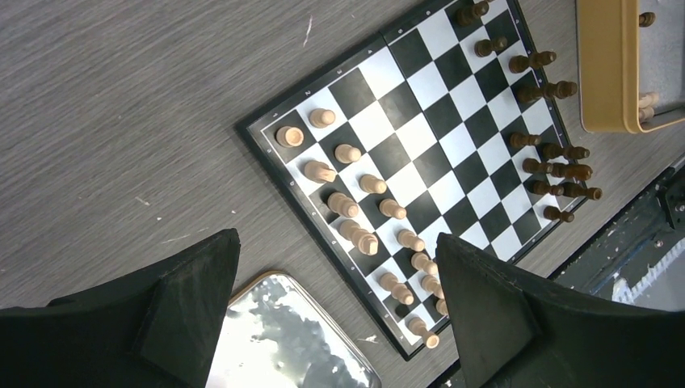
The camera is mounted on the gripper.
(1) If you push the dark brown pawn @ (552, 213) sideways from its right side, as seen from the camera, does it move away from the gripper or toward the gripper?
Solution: toward the gripper
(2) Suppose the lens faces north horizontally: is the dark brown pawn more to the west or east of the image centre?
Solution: east
